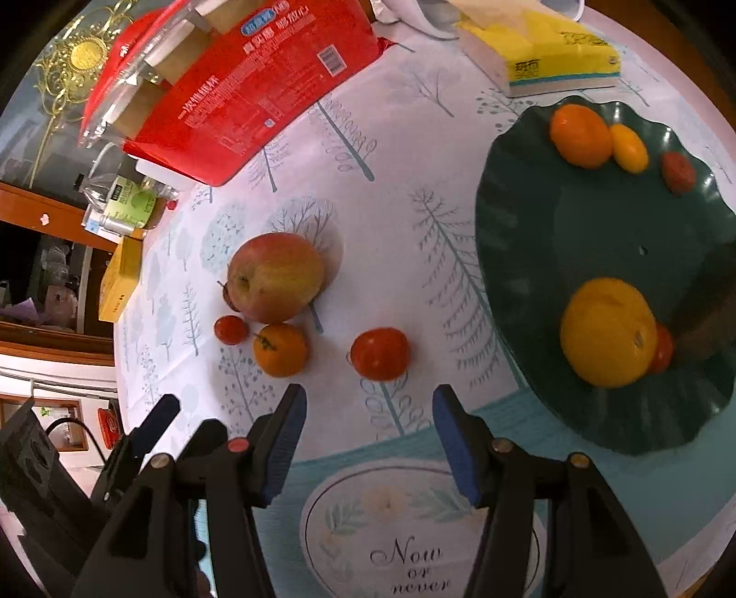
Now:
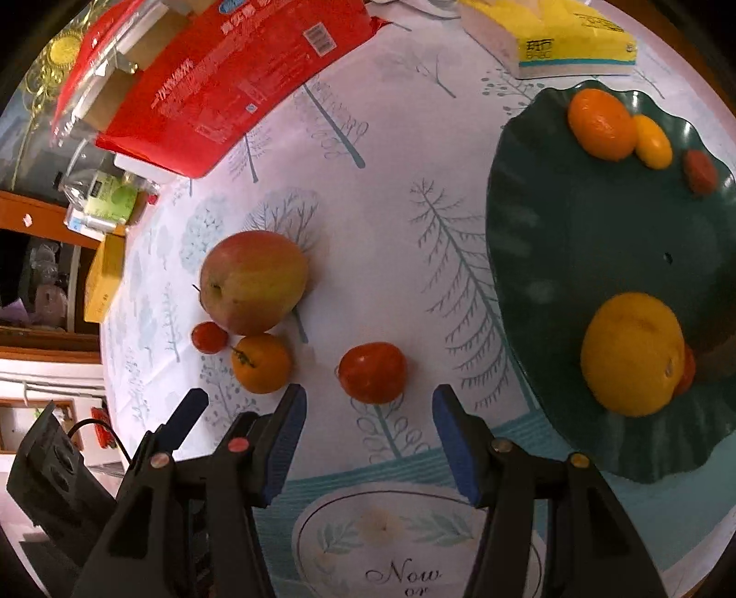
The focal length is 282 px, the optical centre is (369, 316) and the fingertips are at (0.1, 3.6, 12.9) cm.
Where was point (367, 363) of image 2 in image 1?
[375, 345]
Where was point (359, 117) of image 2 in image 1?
[369, 134]
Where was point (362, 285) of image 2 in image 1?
[371, 281]
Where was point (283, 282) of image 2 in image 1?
[303, 277]
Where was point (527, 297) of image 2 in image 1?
[512, 288]
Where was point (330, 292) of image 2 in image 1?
[342, 287]
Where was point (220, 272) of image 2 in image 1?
[248, 266]
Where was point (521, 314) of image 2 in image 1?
[507, 303]
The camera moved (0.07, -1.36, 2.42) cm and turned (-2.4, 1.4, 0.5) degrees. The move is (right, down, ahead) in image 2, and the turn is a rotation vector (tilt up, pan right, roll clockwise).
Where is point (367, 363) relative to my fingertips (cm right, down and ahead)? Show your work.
In image 1: (375, 345)
Lens distortion: small
Corrected for the turn = (375, 345) rotated by (2.4, -1.4, -0.5) degrees = (368, 333)
Parallax in y = 333 - 363 = -30 px
Pixels from centre = 333 - 316 = 17 px
Depth = (focal length * move down - pixels from centre * move ahead) / parallax = (282 * (-1.36) - 17 * 2.42) / (-30) = (-383.52 - 41.14) / (-30) = -424.66 / (-30) = 14.2 cm
Right of the camera = (x - centre x) * depth / focal length = (367 - 369) * 14.2 / 282 = -0.1 cm
Down from the camera = (y - centre y) * depth / focal length = (363 - 316) * 14.2 / 282 = 2.4 cm
From the fingertips = (right, down, depth) - fingertips = (-0.1, 2.4, 14.2) - (0.1, 3.6, 12.9) = (-0.2, -1.2, 1.3) cm
If I closed now, would that point be between the fingertips? no
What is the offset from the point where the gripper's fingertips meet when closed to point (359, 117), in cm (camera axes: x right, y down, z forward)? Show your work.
In image 1: (369, 134)
Lens distortion: too large to triangulate
Depth ≈ 18.3 cm
Right of the camera ≈ -0.7 cm
Down from the camera ≈ -15.9 cm
From the fingertips = (right, down, depth) - fingertips = (-0.7, -15.9, 18.3) - (0.1, 3.6, 12.9) = (-0.8, -19.5, 5.4) cm
If I closed now, would that point be between the fingertips? no
